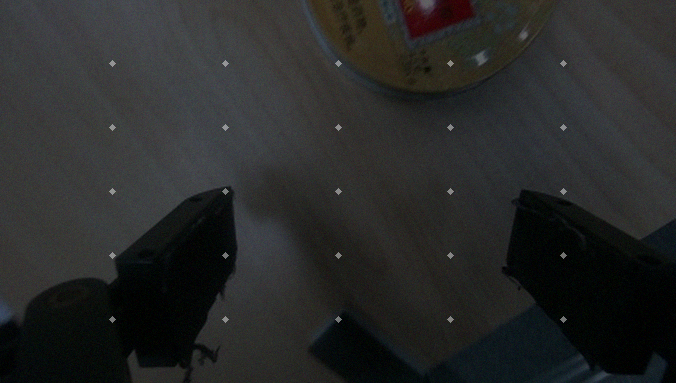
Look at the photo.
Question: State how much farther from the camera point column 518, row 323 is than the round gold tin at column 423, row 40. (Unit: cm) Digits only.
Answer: 3.8

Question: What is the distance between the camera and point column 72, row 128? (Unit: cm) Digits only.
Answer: 11.6

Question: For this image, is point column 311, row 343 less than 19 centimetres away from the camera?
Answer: Yes

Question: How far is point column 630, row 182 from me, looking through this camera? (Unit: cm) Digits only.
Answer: 12.3

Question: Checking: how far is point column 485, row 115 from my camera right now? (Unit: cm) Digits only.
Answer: 11.8

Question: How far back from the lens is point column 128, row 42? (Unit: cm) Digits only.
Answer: 11.2

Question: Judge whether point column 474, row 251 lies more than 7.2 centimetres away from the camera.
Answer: Yes

